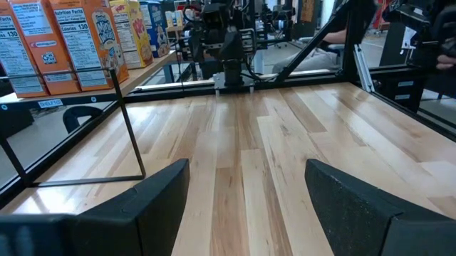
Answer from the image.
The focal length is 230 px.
Compute the lateral displacement of the orange box seen at [33, 13] from the center of the fingertips.
left: 24.9 cm
Give me the depth of the orange box seen at [33, 13].
27.8 cm
